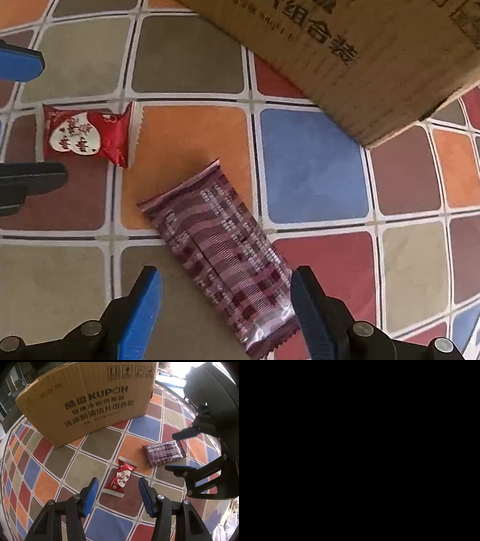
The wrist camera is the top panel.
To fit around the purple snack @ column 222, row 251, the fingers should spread 4 cm.
